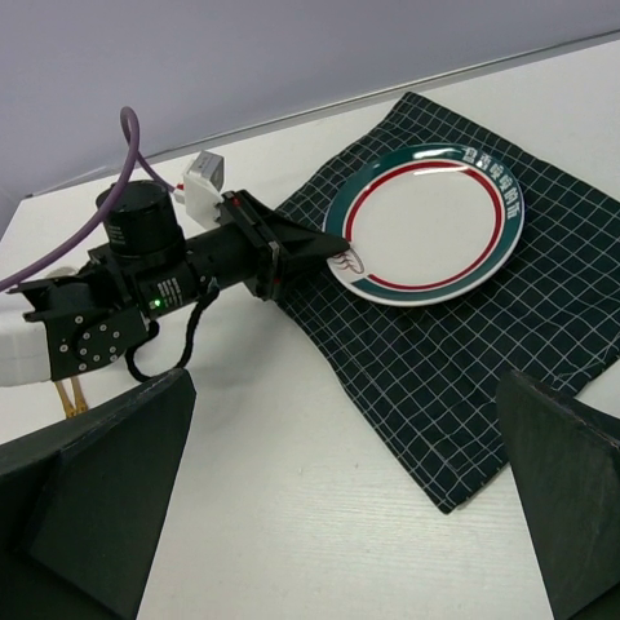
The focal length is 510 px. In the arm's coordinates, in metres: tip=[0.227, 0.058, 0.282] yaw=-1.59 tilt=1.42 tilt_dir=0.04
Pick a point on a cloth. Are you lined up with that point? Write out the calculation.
Cloth: pixel (541, 336)
Spot straight below the gripper: (488, 525)
Error right in the picture: about 0.064 m
Error up in the picture: about 0.142 m
Picture right, in the arm's axes = (cos(yaw), sin(yaw)) = (cos(-1.59), sin(-1.59)) = (-0.019, -1.000)
Picture up, in the arm's axes = (-sin(yaw), cos(yaw)) = (1.000, -0.019)
Move = error right * picture right + error up * picture up = 0.064 * (-0.019, -1.000) + 0.142 * (1.000, -0.019) = (0.141, -0.067) m
Goal = tip + move = (0.227, 0.058) + (0.141, -0.067) = (0.368, -0.009) m
Length of the move = sqrt(0.141^2 + (-0.067)^2) = 0.156 m
Lined up (within 0.02 m)? 0.156 >= 0.02, so no
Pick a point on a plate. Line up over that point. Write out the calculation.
Plate: pixel (430, 220)
Spot straight below the gripper: (488, 525)
Error right in the picture: about -0.016 m
Error up in the picture: about 0.289 m
Picture right, in the arm's axes = (cos(yaw), sin(yaw)) = (cos(-1.59), sin(-1.59)) = (-0.019, -1.000)
Picture up, in the arm's axes = (-sin(yaw), cos(yaw)) = (1.000, -0.019)
Move = error right * picture right + error up * picture up = -0.016 * (-0.019, -1.000) + 0.289 * (1.000, -0.019) = (0.289, 0.011) m
Goal = tip + move = (0.227, 0.058) + (0.289, 0.011) = (0.516, 0.069) m
Length of the move = sqrt(0.289^2 + 0.011^2) = 0.289 m
Already lined up (within 0.02 m)? 0.289 >= 0.02, so no
